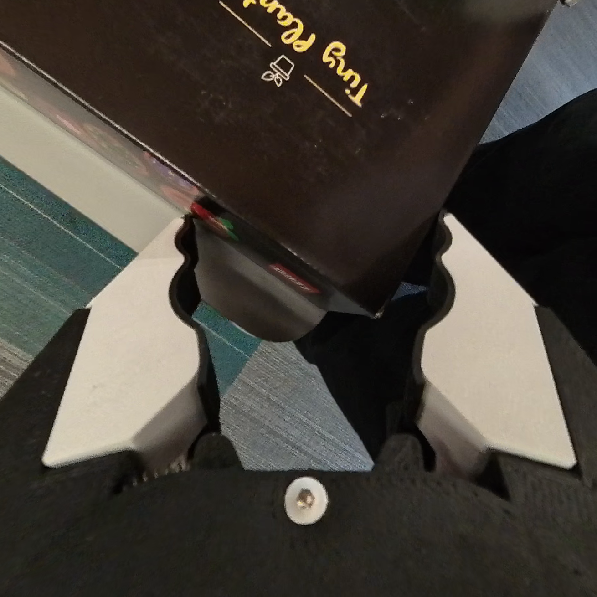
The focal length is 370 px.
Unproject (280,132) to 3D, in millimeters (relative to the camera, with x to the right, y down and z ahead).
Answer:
(-5, -50, 103)

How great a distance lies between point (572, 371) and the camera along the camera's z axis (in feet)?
0.236

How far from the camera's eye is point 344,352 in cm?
36.1

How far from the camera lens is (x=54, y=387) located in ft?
0.249

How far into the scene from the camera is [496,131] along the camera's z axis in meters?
1.026

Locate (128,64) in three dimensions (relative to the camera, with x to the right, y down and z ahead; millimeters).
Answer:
(-44, -62, 91)

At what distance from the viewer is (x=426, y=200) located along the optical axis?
0.119m

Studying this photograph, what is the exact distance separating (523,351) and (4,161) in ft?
3.023

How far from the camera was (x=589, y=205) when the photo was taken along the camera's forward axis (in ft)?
0.706

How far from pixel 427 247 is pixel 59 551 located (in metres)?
0.233

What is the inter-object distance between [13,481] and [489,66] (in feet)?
0.568

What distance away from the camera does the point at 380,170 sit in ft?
0.371

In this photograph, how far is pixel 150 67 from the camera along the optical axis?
92 millimetres

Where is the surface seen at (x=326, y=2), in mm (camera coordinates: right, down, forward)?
(9, -95, 104)

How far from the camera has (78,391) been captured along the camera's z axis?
0.075m
